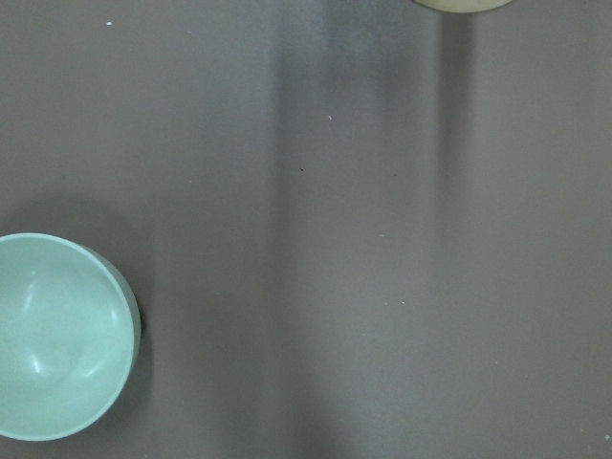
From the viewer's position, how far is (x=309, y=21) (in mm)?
331

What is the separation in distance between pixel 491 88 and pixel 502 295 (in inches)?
6.09

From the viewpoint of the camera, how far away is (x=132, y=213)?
339 mm

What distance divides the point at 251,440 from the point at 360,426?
0.277ft

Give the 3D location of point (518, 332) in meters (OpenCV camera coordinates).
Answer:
(0.159, 0.078, 0.332)

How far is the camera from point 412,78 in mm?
329

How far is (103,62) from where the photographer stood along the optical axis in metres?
0.34

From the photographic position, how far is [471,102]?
32.8 cm

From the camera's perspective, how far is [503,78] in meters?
0.33

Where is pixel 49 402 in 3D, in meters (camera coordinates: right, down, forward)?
(-0.189, 0.127, 0.322)

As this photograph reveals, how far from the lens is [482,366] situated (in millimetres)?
333

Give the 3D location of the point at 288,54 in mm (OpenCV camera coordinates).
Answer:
(-14, -130, 332)

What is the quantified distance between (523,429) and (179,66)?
37.9cm

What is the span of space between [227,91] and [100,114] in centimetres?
9.8

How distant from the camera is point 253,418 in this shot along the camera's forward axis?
0.34m

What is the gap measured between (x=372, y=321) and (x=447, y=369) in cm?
6.7

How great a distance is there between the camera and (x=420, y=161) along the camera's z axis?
1.085 ft

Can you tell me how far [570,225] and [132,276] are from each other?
13.10 inches
